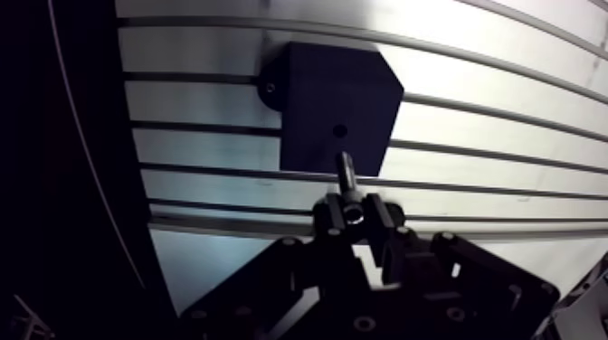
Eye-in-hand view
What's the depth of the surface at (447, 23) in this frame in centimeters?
24.3
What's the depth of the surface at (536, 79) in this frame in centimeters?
27.2
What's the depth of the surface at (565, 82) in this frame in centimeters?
27.3
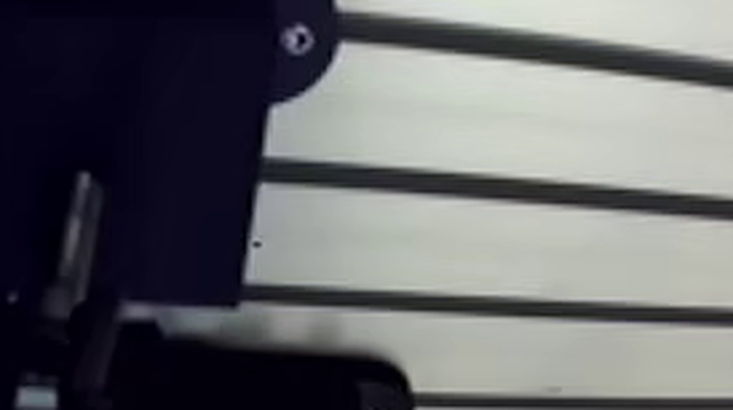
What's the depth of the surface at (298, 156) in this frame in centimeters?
29.5
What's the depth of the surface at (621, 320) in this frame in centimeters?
36.0
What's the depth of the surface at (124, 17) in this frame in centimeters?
18.5
